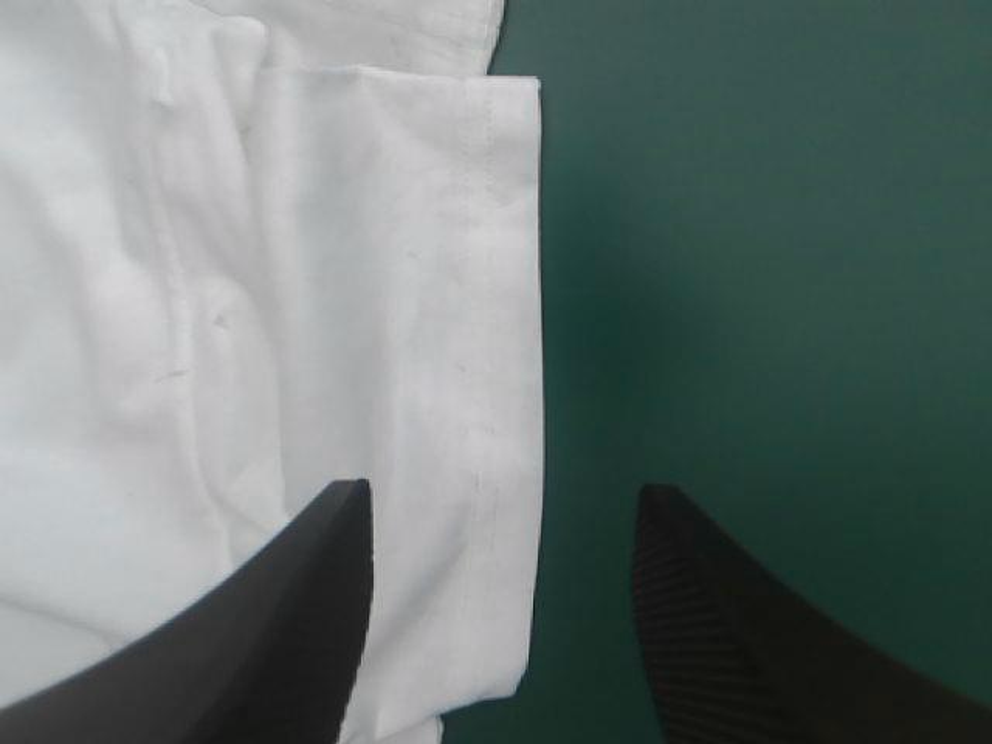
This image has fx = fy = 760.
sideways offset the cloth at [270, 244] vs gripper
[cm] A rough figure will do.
7 centimetres to the left.
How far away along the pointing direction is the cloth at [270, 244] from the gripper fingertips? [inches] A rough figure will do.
About 5 inches.
